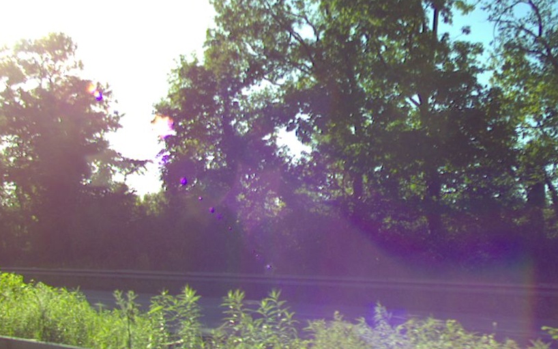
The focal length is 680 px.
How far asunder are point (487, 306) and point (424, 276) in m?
4.54

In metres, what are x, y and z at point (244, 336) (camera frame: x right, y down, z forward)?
(-0.68, 3.11, 13.25)

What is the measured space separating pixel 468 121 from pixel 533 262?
4293 mm

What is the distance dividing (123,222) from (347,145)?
43.1 ft

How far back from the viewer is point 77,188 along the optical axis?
35.0 m

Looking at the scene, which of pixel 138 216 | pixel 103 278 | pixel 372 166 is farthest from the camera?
pixel 138 216

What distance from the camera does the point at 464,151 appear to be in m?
20.4

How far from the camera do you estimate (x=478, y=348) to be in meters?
11.6

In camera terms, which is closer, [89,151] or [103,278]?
[103,278]

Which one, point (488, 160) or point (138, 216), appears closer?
point (488, 160)

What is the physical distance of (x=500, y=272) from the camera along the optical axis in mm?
20203

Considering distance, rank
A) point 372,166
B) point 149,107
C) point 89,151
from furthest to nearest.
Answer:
1. point 89,151
2. point 149,107
3. point 372,166

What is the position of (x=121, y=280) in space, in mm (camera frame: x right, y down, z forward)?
(-6107, 3966, 25800)

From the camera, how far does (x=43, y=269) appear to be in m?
33.6

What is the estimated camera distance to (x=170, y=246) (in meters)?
28.5

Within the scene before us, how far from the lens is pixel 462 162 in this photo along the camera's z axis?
20613 millimetres

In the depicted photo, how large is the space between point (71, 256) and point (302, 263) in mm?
13650

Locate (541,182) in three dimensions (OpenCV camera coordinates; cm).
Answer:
(977, 32, 2619)

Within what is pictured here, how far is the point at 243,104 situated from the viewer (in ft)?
101

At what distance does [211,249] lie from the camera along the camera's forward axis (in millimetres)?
27503

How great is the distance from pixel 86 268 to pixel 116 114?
14.1 metres

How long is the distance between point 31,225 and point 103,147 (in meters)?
5.62

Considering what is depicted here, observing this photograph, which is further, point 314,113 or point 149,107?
point 149,107
